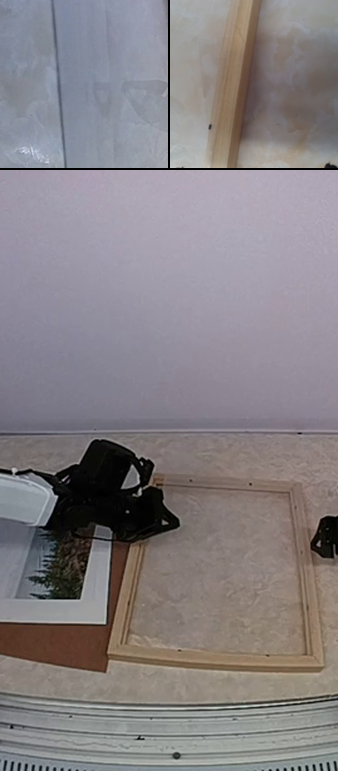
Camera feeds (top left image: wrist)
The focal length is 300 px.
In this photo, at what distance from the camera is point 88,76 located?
21.3 cm

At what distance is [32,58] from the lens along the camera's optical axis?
18.2 centimetres

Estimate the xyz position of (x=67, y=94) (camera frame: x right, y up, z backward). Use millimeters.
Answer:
(-11, -7, -200)

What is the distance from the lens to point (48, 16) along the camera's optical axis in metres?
0.19

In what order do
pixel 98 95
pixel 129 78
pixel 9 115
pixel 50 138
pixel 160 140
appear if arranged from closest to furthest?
1. pixel 9 115
2. pixel 50 138
3. pixel 98 95
4. pixel 129 78
5. pixel 160 140

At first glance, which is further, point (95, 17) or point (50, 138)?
point (95, 17)

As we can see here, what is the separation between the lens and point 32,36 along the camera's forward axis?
0.18m

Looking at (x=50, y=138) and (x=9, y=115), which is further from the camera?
(x=50, y=138)

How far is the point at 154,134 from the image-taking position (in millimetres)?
268

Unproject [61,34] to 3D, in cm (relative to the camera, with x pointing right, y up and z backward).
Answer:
(-1.5, 3.3, -19.9)

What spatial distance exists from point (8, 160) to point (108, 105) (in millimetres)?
90

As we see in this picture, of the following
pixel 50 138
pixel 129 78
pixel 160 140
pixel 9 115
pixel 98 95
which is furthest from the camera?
pixel 160 140

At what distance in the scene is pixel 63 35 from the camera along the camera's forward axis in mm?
200

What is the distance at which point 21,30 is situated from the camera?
178 mm

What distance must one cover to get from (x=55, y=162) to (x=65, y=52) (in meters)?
0.07

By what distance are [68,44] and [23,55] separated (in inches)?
1.46

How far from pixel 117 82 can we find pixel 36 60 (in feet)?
0.25

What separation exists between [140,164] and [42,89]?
0.12 m

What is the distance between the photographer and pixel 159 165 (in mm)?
273

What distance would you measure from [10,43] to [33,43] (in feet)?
0.06

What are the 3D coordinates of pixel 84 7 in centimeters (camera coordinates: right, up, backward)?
(0.1, 5.7, -21.5)

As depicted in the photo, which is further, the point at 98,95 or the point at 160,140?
the point at 160,140

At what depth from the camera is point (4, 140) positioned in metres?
0.17
